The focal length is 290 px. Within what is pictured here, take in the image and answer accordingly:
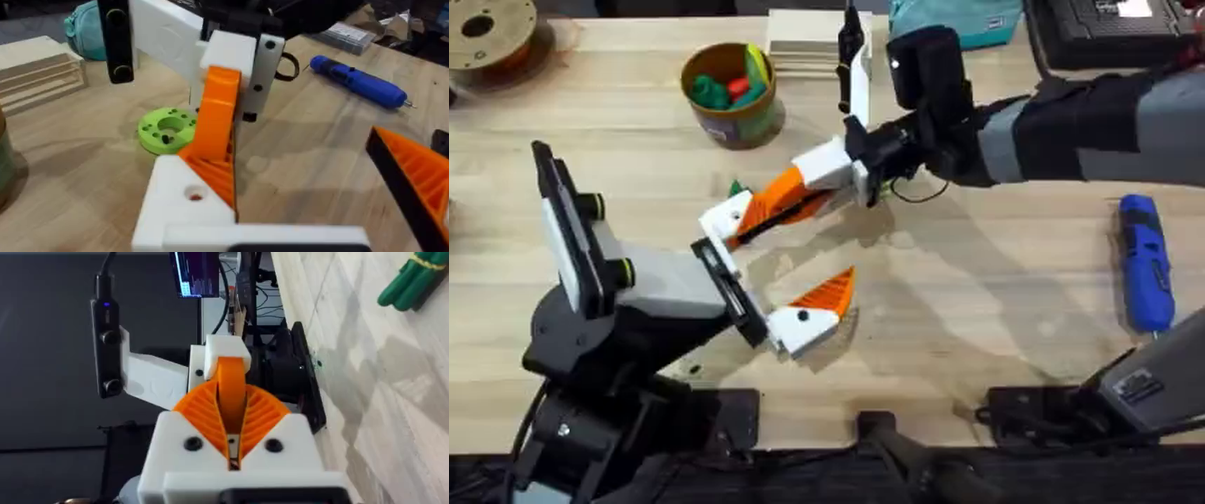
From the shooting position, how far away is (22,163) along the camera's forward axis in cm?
35.3

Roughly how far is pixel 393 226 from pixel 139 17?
373 millimetres

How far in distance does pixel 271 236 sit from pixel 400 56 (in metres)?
0.891

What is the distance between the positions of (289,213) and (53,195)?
268 mm

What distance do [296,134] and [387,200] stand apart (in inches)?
6.21

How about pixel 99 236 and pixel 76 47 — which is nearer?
pixel 99 236

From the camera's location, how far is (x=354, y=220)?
0.345m

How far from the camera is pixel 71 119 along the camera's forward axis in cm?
42.4

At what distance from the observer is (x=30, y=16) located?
1.356 meters

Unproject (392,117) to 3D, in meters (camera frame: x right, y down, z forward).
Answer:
(0.320, -0.015, 0.539)

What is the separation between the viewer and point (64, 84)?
469mm

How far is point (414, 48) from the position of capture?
4.418 feet

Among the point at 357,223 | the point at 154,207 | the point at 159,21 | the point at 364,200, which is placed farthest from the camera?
the point at 364,200

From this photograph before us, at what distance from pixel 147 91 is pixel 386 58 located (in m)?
0.645

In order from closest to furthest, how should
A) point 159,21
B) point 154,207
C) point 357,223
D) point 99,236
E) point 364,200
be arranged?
1. point 154,207
2. point 159,21
3. point 99,236
4. point 357,223
5. point 364,200

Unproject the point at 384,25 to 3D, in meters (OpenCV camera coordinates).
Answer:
(0.786, -0.496, 1.394)

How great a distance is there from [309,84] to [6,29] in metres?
1.311

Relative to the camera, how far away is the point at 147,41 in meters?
0.293

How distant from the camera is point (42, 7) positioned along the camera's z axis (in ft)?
4.569

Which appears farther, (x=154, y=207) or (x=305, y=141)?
(x=305, y=141)

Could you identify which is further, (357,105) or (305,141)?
(357,105)

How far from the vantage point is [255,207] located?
1.126 feet

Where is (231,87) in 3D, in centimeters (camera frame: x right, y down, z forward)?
(0.3, -1.9, 14.4)
